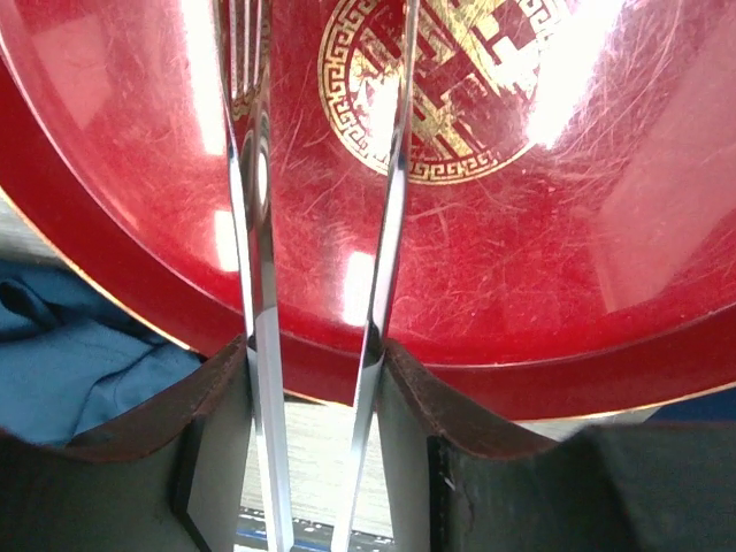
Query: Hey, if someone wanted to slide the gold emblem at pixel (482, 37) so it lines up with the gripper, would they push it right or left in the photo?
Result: left
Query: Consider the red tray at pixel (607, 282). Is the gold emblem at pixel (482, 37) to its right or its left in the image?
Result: left
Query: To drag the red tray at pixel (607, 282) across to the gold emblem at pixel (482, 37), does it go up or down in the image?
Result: up
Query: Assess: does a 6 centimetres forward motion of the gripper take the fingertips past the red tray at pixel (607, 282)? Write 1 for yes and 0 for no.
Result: 1
